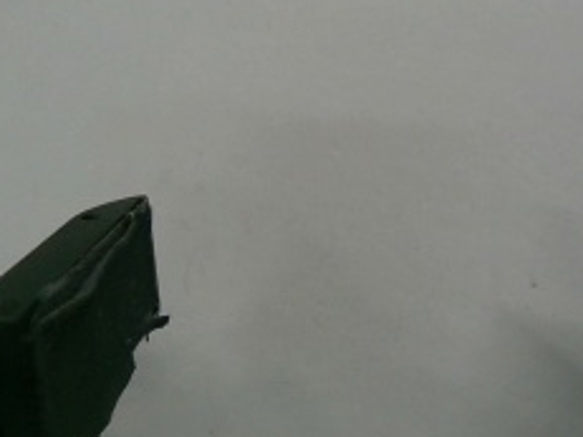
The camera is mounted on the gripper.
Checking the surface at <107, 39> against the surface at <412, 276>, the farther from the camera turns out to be the surface at <107, 39>.
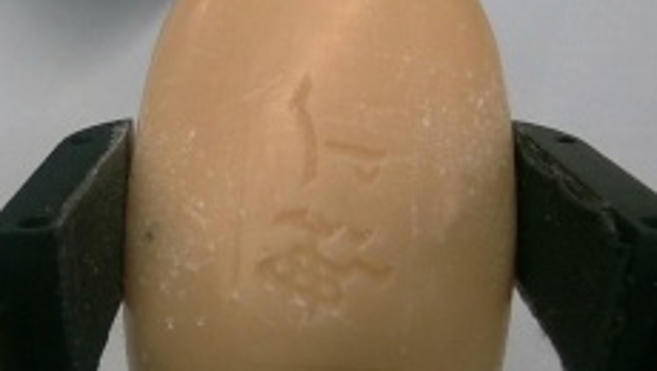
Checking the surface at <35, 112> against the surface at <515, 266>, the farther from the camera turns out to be the surface at <35, 112>.
